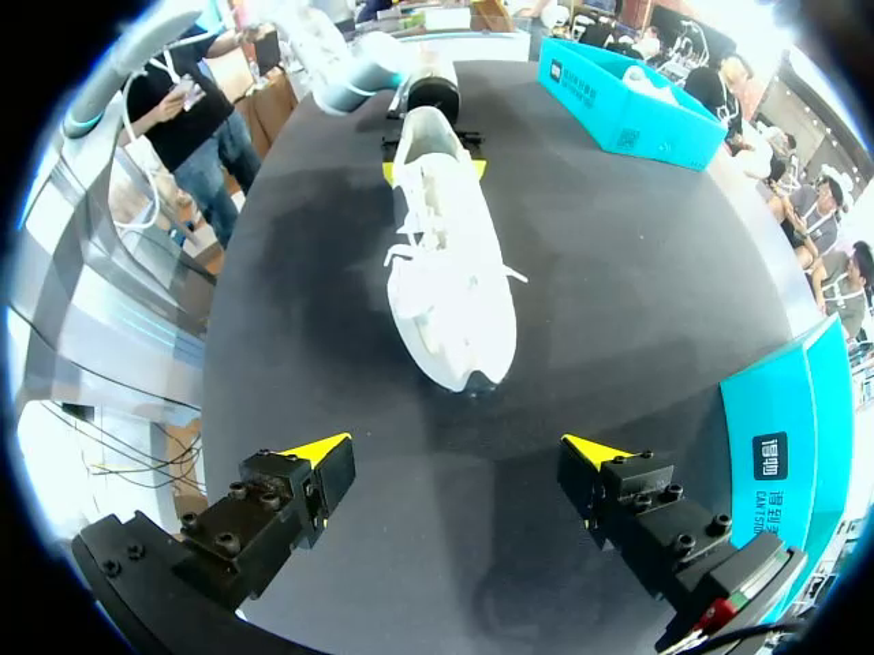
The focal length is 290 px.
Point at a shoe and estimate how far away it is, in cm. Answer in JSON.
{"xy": [451, 300], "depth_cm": 21.3}
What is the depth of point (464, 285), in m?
0.21
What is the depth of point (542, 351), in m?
0.26
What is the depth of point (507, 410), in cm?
24.7
